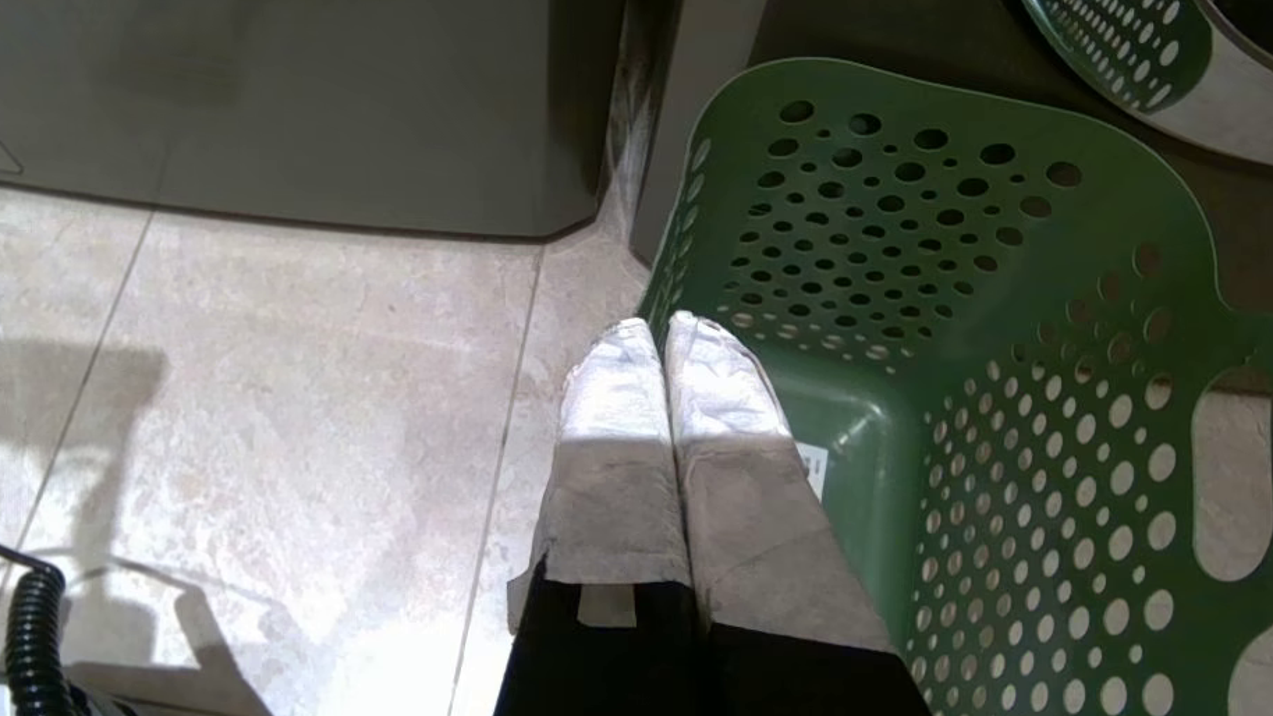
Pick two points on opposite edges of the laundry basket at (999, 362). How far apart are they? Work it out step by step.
Actual size ≈ 36.1 cm
Opposite edges: (804, 59), (1226, 715)
Apparent size = sqrt((1226 - 804)^2 + (715 - 59)^2) = 780 px
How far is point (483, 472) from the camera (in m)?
0.694
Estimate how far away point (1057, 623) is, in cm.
48.9
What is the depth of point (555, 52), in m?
0.555
